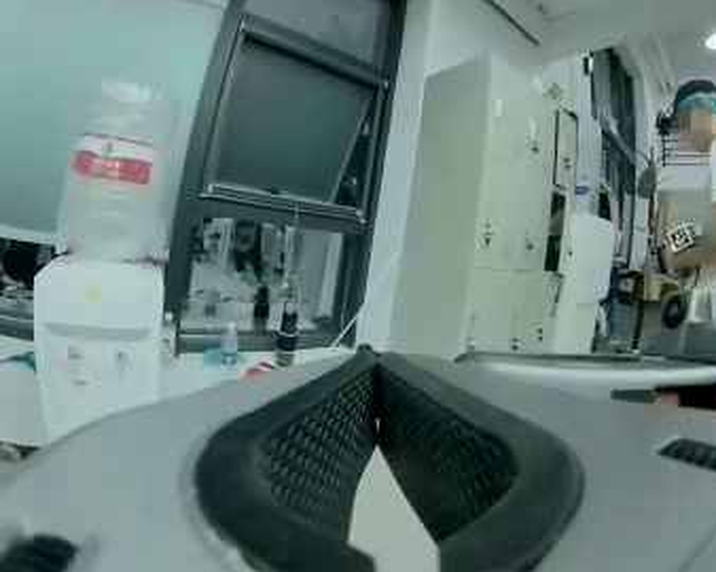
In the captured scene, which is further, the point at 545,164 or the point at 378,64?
the point at 378,64

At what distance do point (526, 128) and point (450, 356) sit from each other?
1037 millimetres

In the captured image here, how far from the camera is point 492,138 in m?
1.084

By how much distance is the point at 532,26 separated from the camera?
65.34 inches

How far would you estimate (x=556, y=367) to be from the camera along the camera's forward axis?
10.7 centimetres

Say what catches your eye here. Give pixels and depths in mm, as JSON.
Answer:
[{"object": "dispenser", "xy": [100, 369], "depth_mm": 693}]

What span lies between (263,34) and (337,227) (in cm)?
101.2

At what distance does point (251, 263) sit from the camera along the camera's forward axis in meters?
1.688

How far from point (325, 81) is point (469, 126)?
0.812 meters

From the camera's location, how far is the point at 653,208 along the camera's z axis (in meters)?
1.948

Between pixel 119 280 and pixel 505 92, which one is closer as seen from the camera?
pixel 119 280

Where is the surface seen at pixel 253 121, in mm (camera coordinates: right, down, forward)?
(-505, -744, 1317)

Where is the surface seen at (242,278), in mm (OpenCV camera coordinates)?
(-616, -24, 1690)

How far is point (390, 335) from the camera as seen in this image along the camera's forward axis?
1560 millimetres

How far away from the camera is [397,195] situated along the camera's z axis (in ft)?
5.009

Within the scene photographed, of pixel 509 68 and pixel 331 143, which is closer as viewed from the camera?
pixel 509 68

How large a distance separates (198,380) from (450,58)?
1.958m

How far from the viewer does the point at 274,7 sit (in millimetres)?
1176
